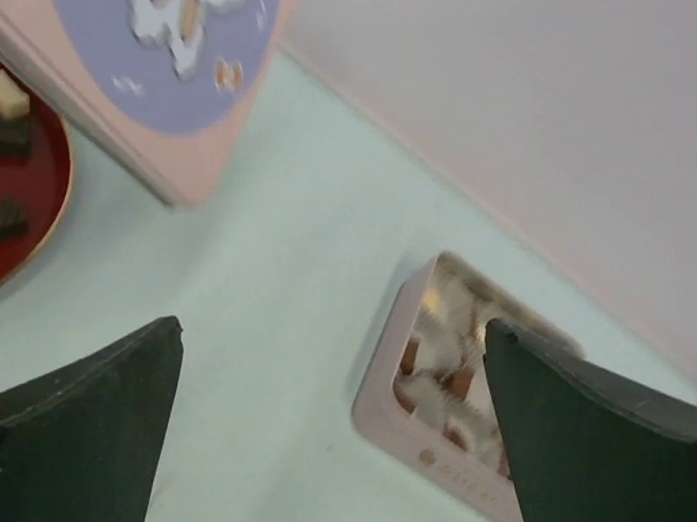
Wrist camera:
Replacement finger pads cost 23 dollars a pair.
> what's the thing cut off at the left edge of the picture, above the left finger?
a red dish with a gold rim
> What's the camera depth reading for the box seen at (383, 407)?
380 millimetres
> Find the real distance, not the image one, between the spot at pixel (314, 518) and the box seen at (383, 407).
89 millimetres
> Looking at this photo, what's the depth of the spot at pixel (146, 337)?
124 millimetres
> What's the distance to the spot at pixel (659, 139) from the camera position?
557 millimetres
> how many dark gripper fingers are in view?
two
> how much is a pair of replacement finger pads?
A pair costs 23 dollars.
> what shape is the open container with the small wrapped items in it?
It's rectangular with rounded corners.
